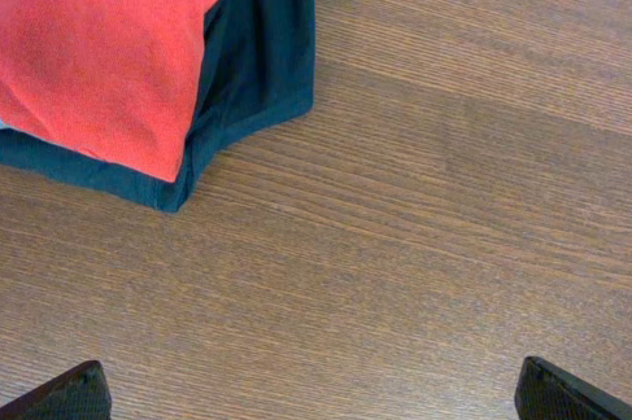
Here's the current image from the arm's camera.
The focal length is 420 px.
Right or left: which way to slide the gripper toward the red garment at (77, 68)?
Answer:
Going by the photo, left.
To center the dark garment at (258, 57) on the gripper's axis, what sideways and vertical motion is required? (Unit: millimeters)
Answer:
The gripper should go 34 mm left and 56 mm up.
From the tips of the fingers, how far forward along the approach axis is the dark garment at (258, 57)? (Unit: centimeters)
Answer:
Estimated 20.2 cm.
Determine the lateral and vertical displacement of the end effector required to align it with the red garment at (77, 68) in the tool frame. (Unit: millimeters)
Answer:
The sideways and vertical offset from the gripper's axis to the red garment at (77, 68) is 91 mm left and 59 mm up.
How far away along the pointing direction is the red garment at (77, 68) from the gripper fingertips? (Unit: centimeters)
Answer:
The red garment at (77, 68) is 10.1 cm ahead.
